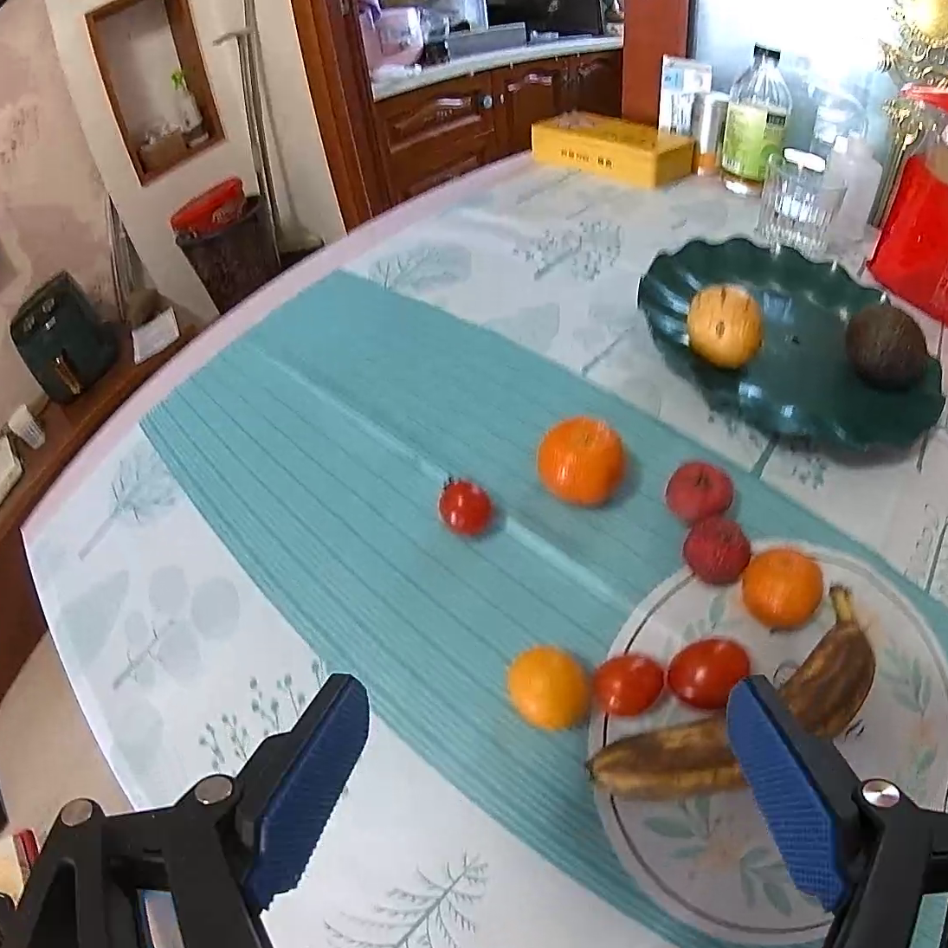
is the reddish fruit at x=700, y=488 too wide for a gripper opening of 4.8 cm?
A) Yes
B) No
B
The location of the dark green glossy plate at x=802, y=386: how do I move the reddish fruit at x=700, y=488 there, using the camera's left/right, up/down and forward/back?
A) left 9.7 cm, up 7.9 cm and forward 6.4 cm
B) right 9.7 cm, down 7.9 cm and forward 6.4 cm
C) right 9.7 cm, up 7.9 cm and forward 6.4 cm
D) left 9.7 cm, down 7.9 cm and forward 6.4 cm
C
